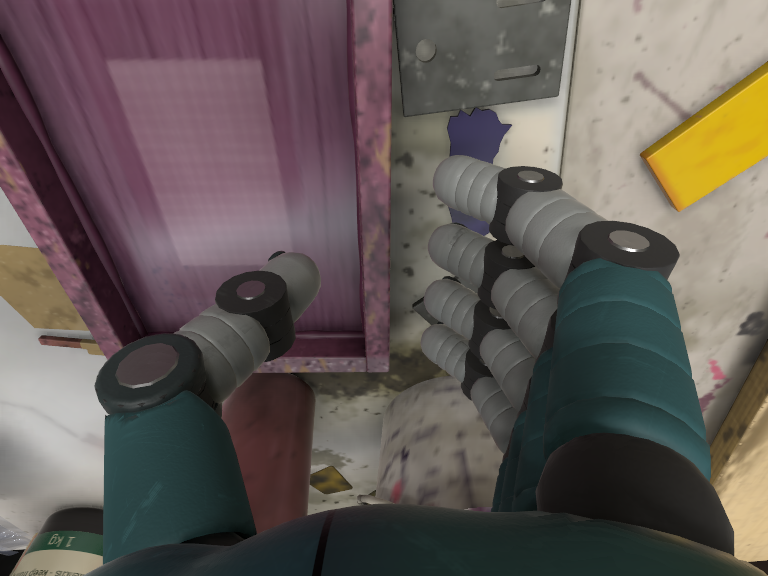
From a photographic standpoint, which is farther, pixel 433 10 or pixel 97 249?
pixel 97 249

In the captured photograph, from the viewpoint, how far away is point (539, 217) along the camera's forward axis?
92 mm

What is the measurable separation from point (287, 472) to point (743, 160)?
27.7cm

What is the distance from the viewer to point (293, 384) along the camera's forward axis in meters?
0.277

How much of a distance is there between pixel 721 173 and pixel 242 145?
0.220 metres

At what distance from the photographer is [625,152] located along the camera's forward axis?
0.623 feet

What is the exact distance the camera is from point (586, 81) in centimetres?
17.1

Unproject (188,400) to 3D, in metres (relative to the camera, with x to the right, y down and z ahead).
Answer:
(-0.043, 0.025, 0.089)

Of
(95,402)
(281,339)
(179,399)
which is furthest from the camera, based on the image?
(95,402)

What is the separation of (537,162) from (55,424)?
15.44 inches

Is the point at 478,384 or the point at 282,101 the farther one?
the point at 282,101

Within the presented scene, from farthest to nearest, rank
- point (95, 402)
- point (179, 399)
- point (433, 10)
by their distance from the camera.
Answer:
point (95, 402) → point (433, 10) → point (179, 399)

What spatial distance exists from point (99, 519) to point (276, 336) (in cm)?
42.6

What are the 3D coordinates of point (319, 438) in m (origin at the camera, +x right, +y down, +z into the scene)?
(-0.053, 0.125, 0.335)

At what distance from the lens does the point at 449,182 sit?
115 millimetres

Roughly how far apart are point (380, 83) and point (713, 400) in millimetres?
343

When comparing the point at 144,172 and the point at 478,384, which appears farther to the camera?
the point at 144,172

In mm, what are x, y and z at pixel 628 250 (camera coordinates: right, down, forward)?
(46, -7, 75)

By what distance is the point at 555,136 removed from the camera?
0.607 feet

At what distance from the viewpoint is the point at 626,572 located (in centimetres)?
3.2

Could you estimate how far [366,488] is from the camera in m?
0.389

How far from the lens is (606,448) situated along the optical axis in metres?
0.045

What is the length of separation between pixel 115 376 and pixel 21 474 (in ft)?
1.341
